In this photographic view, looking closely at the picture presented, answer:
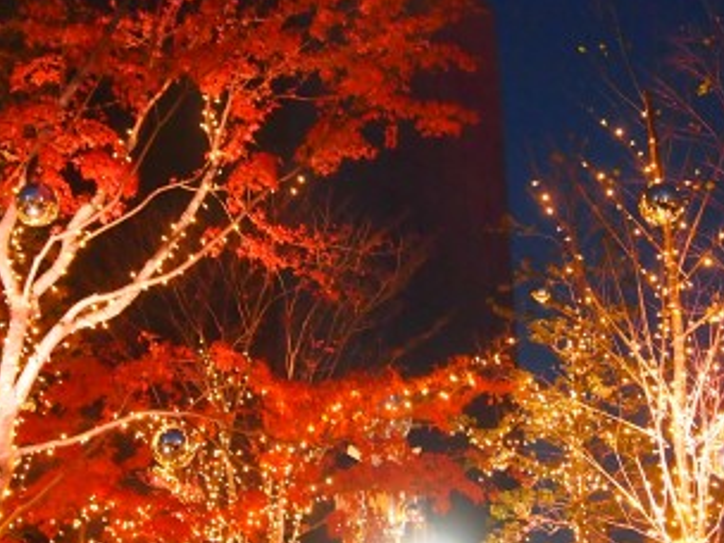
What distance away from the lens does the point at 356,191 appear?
24193mm

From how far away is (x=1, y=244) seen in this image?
33.3ft

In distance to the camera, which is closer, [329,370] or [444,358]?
[329,370]

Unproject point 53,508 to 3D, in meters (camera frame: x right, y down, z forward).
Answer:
(-3.21, 2.47, 11.98)

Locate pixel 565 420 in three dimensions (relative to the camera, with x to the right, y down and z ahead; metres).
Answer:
(2.79, 2.04, 15.50)

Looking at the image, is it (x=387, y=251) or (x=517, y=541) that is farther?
(x=387, y=251)

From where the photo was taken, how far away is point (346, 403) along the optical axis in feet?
48.1

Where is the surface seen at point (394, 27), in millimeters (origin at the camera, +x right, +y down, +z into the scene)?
(324, -2441, 11428)

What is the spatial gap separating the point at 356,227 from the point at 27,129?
40.4 feet

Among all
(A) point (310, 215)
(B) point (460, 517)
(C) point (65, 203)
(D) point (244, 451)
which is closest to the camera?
(C) point (65, 203)

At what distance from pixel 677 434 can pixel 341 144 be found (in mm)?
4465

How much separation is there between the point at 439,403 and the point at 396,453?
1318 millimetres

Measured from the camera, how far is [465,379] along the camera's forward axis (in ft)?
51.0

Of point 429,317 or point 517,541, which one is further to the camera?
point 429,317

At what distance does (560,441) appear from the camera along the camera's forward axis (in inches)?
616

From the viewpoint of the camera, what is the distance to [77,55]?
10.8 metres

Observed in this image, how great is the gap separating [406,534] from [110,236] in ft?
25.2

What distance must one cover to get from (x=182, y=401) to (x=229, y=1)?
774cm

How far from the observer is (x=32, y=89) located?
11.9m

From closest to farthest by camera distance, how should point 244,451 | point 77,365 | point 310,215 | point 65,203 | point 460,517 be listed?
1. point 65,203
2. point 77,365
3. point 244,451
4. point 310,215
5. point 460,517

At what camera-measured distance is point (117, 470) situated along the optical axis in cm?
1276

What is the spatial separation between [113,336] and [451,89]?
12701 millimetres

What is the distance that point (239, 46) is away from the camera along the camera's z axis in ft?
35.5
